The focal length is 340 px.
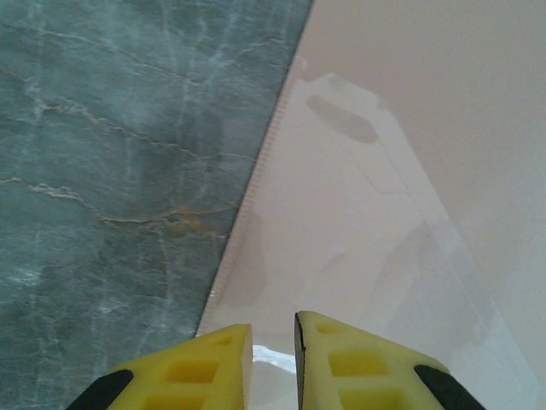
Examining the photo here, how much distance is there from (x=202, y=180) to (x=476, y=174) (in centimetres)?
12.1

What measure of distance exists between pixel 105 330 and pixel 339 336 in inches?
3.47

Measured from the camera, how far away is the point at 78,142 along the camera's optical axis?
108 mm

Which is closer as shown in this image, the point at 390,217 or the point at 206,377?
the point at 206,377

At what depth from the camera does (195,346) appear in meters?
0.074

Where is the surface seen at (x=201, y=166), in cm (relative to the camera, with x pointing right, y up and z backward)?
(-2.4, 1.4, -11.9)

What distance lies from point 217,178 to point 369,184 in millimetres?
62

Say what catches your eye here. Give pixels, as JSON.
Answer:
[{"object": "clear pocket", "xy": [374, 223]}]

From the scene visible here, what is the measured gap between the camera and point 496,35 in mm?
141

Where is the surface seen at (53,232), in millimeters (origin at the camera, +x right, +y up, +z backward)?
(-71, -9, -110)

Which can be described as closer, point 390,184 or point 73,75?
point 73,75

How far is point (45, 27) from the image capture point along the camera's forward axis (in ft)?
0.330

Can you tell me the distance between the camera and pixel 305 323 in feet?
0.272

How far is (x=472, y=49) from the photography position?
139mm

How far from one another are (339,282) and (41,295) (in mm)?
110

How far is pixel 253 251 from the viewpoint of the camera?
0.129m

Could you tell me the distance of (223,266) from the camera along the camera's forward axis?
0.126 m

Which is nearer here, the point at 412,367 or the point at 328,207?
the point at 412,367
